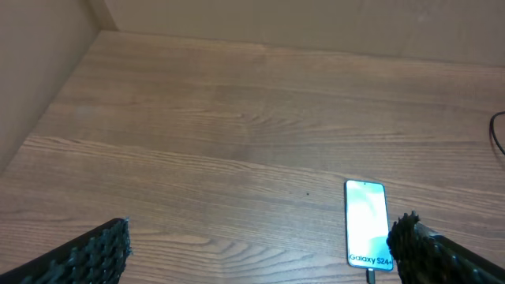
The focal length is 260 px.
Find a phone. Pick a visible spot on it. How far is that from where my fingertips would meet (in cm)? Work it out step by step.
Where the fingertips would meet: pixel (250, 233), depth ≈ 9.5 cm
Phone: pixel (368, 255), depth ≈ 44.1 cm
Forward = object depth - fingertip depth = 44.1 - 9.5 = 34.6 cm
Right of the fingertips ≈ 20.1 cm
Down from the fingertips ≈ 16.3 cm
Distance = √(forward² + right² + down²) = √(34.6² + 20.1² + 16.3²) = 43.2 cm
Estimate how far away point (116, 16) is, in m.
0.72
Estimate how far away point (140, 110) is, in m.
0.60
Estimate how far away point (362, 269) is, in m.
0.43
